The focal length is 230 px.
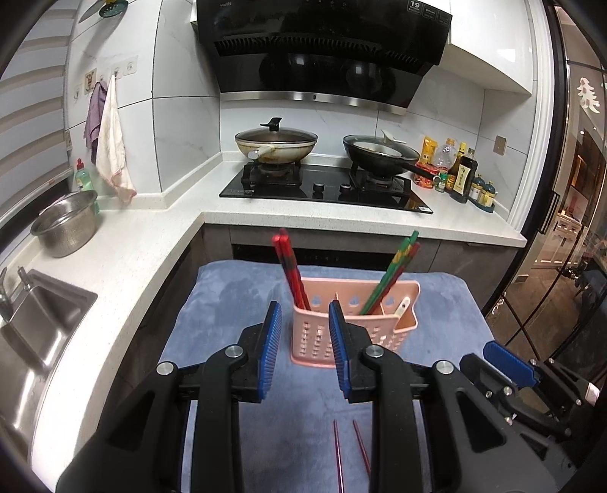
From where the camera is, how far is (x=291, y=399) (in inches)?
11.88

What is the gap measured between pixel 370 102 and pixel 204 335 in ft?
3.596

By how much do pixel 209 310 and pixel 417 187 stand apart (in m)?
1.013

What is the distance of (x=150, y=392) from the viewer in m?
0.052

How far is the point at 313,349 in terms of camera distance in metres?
0.326

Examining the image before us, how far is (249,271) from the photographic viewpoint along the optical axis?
20.89 inches

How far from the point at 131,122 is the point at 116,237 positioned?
0.349m

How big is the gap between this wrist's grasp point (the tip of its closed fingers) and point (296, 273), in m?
0.114

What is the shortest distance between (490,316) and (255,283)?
1490mm

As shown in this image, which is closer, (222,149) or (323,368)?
(323,368)

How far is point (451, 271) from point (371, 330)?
0.717 m

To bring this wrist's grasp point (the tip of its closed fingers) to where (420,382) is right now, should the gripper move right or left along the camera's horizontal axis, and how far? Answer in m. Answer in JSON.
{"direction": "right", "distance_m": 0.042}

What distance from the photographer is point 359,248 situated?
73.4 cm

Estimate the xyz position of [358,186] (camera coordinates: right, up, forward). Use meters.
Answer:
(0.210, 0.233, 0.871)

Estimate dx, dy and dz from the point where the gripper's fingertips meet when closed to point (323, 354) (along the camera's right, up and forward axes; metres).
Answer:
(0.029, -0.131, 0.201)

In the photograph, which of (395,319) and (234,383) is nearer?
(234,383)

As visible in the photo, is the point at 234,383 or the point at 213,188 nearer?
the point at 234,383

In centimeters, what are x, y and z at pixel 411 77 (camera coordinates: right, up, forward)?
(45.4, 72.0, 72.2)

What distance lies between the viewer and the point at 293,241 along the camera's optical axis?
720mm

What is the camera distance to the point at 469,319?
433 millimetres

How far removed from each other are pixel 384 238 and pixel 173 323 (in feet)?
2.157

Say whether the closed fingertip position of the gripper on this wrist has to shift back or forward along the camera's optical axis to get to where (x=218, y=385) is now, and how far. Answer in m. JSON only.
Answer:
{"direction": "back", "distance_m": 0.069}

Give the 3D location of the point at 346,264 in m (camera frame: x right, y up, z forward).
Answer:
(0.143, -0.061, 0.775)

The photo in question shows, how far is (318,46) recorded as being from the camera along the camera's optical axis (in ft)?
2.134

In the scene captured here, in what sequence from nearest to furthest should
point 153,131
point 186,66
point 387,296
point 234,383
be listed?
point 234,383, point 387,296, point 153,131, point 186,66

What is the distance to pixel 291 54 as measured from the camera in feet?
2.305

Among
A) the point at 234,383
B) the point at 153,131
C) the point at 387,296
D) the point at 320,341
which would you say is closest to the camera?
the point at 234,383
